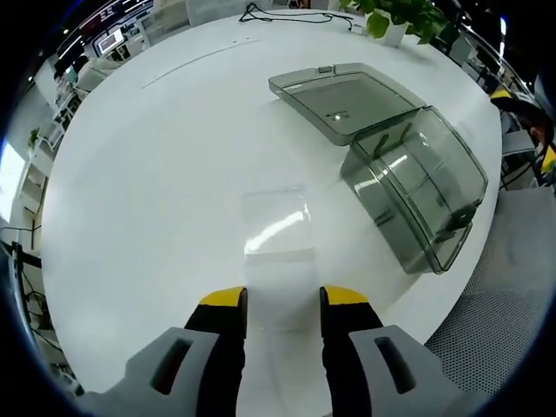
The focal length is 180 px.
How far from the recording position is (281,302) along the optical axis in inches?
4.63

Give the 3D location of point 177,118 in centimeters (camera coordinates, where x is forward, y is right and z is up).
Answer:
(18.4, -13.2, 11.2)

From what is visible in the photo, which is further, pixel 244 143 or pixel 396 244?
pixel 244 143

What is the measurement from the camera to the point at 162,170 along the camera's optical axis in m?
0.16

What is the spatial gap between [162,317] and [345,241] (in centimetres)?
16.4

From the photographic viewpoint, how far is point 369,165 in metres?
0.11

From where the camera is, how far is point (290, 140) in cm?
16.6

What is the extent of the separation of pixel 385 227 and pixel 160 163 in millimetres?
221

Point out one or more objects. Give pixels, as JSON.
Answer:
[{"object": "loose clear divider", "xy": [276, 224]}]

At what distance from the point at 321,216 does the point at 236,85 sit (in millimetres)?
206

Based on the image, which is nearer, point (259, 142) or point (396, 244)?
point (396, 244)

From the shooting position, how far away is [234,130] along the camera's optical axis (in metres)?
0.17

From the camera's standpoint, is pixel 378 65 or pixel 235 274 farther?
pixel 378 65

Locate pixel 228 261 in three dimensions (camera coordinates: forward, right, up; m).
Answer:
(0.128, -0.040, -0.040)

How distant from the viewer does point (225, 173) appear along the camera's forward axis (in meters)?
0.15

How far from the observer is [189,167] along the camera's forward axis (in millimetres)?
157

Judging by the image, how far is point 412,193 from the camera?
14.5cm
